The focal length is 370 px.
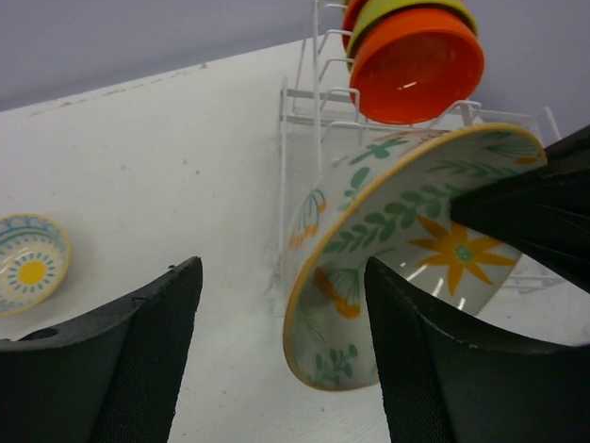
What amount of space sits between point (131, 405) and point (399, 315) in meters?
0.073

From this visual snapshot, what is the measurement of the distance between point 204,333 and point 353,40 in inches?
14.85

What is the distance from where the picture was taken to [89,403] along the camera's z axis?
71 mm

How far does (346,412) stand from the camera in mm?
457

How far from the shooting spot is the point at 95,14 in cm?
51.8

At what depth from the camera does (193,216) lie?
53.3 centimetres

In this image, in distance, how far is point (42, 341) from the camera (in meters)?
0.073

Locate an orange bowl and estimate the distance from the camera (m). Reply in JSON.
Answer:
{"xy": [416, 65], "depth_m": 0.330}

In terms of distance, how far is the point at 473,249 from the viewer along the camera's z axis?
17.5 centimetres

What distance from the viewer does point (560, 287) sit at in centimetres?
57.5

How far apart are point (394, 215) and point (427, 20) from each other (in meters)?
0.191

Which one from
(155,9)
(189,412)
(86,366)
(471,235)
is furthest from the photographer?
(155,9)

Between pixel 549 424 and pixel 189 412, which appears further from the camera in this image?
pixel 189 412

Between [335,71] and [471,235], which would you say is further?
[335,71]

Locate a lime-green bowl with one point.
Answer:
(398, 7)

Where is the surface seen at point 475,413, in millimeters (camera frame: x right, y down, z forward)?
(31, 33, 63)

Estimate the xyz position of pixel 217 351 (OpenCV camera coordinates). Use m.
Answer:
(-0.099, 0.164, 0.465)

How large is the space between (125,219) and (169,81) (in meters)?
0.259

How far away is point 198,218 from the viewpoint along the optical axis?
0.533 m
